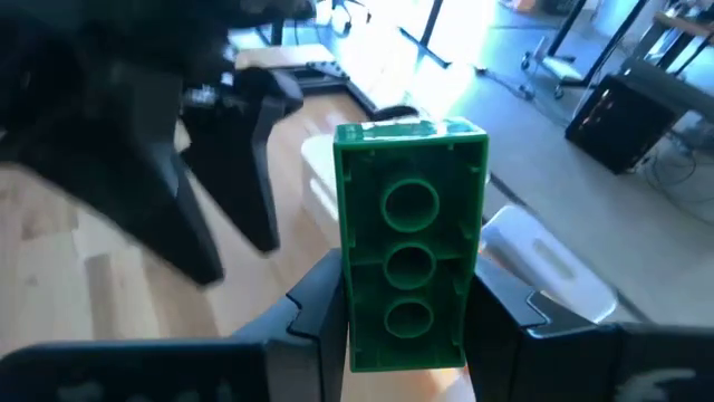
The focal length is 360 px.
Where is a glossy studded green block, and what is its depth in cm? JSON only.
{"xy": [409, 163], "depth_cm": 8.2}
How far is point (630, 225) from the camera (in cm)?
208.7
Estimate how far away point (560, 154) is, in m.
2.493
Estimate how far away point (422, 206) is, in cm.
8.3
